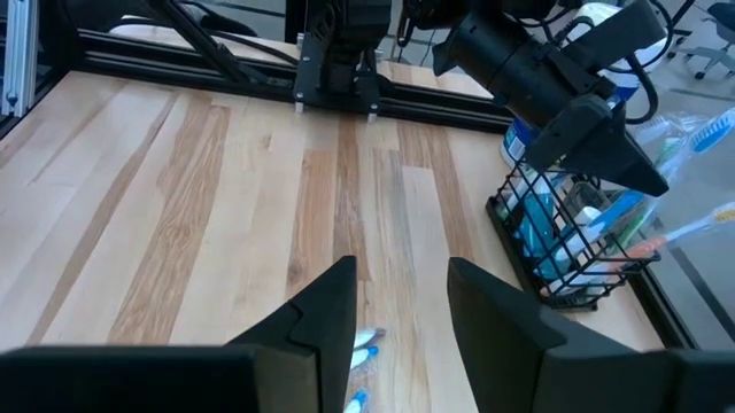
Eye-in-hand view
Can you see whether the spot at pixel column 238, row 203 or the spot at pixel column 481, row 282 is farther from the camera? the spot at pixel column 238, row 203
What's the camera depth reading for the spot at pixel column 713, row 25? 3.513 m
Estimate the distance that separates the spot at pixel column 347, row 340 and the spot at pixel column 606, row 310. 0.433 m
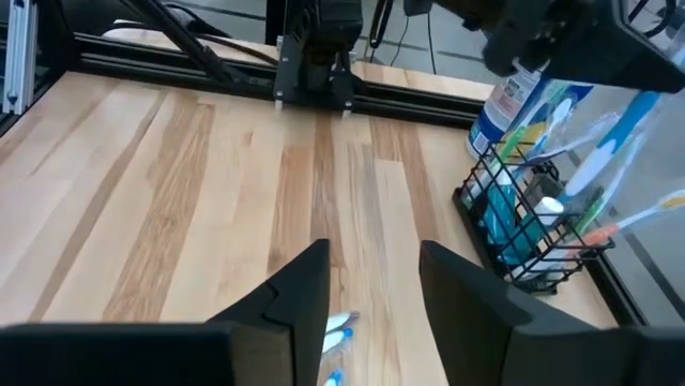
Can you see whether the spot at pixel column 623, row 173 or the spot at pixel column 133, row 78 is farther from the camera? the spot at pixel column 133, row 78
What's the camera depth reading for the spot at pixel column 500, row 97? 0.485 m
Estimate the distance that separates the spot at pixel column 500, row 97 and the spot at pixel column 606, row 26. 0.277 m
